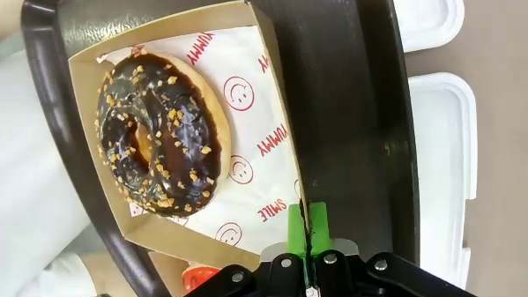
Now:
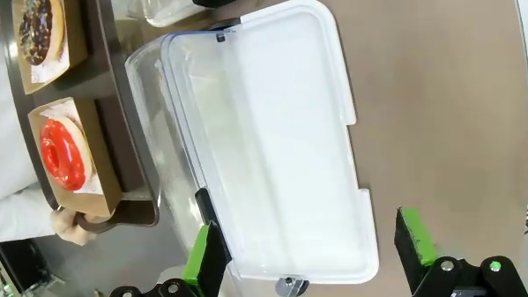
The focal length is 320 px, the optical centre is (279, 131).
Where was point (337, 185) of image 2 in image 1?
[440, 245]
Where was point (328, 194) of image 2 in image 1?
[430, 252]
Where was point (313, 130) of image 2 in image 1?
[428, 201]
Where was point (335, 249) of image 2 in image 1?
hidden
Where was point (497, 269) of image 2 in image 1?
on the gripper
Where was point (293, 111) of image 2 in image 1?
hidden
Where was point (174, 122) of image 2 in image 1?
hidden
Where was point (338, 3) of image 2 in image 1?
[473, 77]
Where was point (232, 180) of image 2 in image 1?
hidden
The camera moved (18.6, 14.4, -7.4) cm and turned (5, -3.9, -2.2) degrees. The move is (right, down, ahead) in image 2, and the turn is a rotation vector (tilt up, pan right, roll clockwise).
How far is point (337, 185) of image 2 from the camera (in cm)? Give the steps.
In image 1: (440, 245)
Lens distortion: too large to triangulate
Depth by eye ≈ 47.4 cm
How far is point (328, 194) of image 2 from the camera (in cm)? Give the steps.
In image 1: (430, 252)
Lens distortion: too large to triangulate
Depth by eye ≈ 48.4 cm
